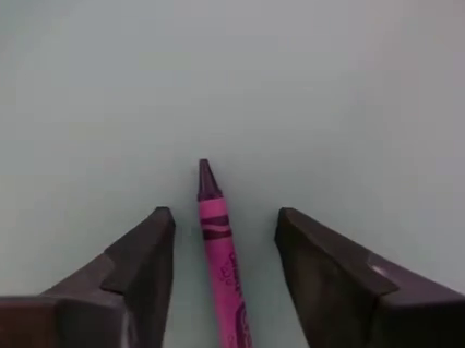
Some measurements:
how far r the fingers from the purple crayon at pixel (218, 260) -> About 0.012 m from the purple crayon at pixel (218, 260).
